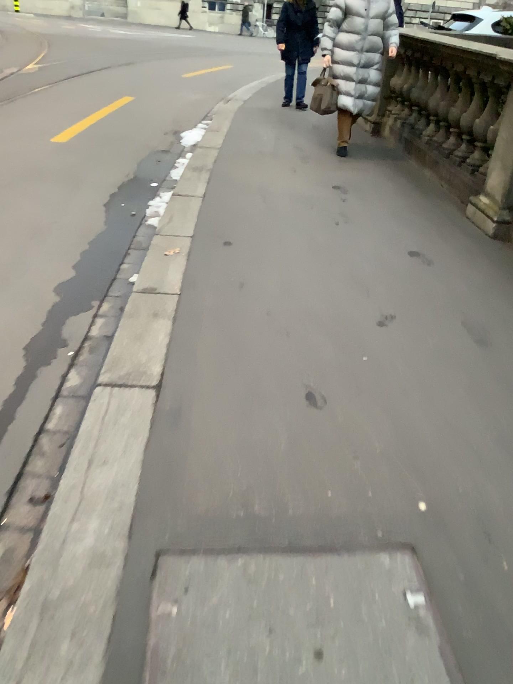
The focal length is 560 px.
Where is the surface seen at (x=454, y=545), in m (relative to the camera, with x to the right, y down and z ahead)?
(0.57, 0.60, 1.62)

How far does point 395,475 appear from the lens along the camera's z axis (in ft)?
6.04

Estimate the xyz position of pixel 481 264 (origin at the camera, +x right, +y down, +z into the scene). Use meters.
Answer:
(1.36, -0.42, 3.41)

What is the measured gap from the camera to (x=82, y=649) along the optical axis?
130 centimetres

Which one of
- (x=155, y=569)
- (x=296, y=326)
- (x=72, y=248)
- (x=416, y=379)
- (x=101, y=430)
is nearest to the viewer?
(x=155, y=569)

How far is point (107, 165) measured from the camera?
4.97m

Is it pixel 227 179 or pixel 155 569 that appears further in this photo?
pixel 227 179

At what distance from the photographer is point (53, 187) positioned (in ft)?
14.4

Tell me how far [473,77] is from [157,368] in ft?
11.5

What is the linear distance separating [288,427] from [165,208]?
248 cm

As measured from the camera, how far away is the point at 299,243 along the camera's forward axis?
11.6ft

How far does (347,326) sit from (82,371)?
122 centimetres

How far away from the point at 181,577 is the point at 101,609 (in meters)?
0.21

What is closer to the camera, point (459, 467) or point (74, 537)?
point (74, 537)

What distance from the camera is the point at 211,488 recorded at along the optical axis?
5.73 feet

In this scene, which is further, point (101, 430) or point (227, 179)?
point (227, 179)

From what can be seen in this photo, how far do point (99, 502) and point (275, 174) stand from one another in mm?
3722

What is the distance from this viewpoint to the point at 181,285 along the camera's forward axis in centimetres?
295

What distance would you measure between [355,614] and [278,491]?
436 mm

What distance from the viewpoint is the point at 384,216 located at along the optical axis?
406 cm

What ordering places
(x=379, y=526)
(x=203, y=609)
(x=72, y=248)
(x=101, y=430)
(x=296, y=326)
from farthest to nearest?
(x=72, y=248), (x=296, y=326), (x=101, y=430), (x=379, y=526), (x=203, y=609)

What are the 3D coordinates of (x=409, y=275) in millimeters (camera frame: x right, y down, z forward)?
(876, -339, 3221)

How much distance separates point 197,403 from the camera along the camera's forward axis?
2105 millimetres
